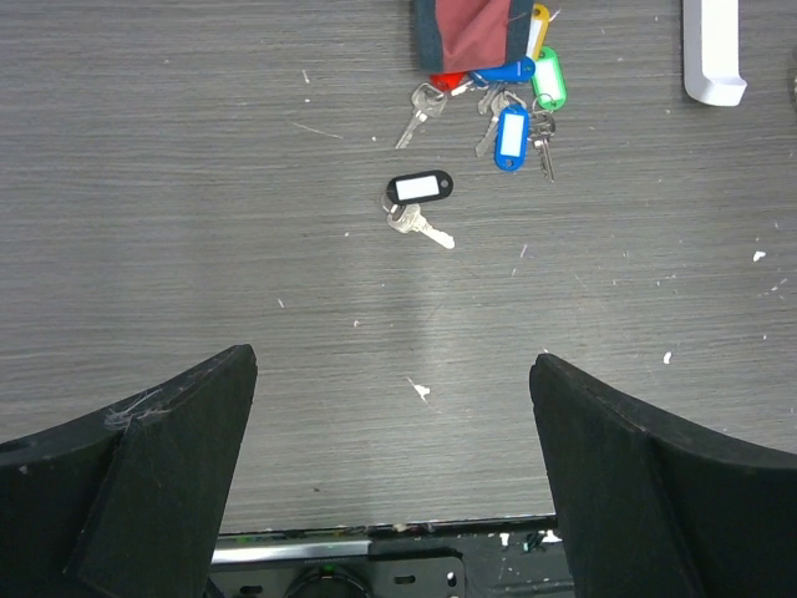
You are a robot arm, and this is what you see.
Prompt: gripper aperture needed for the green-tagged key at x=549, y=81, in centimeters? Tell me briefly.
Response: Width-wise, the green-tagged key at x=549, y=81 comes in at 2.3 cm.

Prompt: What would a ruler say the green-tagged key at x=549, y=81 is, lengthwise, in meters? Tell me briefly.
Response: Judging from the image, the green-tagged key at x=549, y=81 is about 0.046 m long.

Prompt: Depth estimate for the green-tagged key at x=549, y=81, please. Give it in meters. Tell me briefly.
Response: The distance from the camera to the green-tagged key at x=549, y=81 is 0.360 m.

